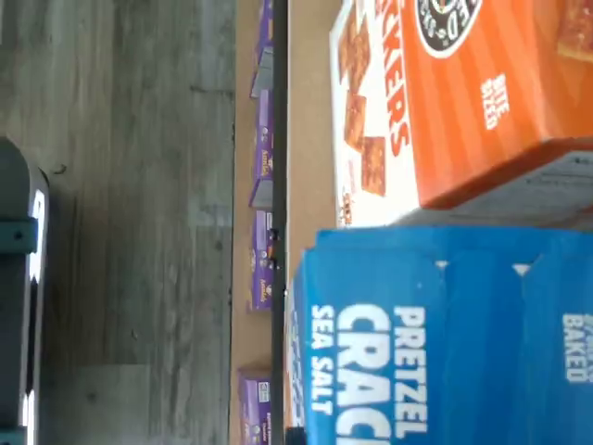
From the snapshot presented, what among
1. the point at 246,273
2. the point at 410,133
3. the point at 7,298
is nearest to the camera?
the point at 410,133

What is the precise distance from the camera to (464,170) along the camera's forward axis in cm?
17.3

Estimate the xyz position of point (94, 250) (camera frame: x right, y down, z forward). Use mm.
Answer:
(-377, 33, 1010)

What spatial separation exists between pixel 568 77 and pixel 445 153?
0.055 m

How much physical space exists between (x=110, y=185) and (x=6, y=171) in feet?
1.153

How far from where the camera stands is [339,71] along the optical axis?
12.74 inches

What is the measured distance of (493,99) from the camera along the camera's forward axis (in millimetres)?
154

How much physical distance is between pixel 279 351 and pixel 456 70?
237mm

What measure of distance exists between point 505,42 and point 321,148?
0.666ft

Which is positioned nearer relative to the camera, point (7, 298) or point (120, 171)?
point (7, 298)

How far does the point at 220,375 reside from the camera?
3.317 ft

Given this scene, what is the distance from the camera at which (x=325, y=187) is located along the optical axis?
34.3cm

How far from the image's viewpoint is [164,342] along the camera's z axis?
3.294ft

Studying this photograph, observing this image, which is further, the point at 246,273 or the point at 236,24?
the point at 236,24

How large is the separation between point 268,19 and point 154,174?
0.374 metres

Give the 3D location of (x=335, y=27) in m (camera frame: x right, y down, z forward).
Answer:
(0.019, -0.123, 0.336)

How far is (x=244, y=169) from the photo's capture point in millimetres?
1014

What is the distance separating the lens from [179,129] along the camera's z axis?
1074mm

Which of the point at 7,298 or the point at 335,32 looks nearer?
the point at 335,32

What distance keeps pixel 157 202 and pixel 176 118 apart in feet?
0.555

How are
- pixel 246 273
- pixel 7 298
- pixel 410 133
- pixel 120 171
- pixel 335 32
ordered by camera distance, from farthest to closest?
pixel 120 171, pixel 246 273, pixel 7 298, pixel 335 32, pixel 410 133

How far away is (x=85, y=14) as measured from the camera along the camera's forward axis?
1.079 m

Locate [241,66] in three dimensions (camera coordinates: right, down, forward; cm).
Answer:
(-11.8, -31.2, 105.2)
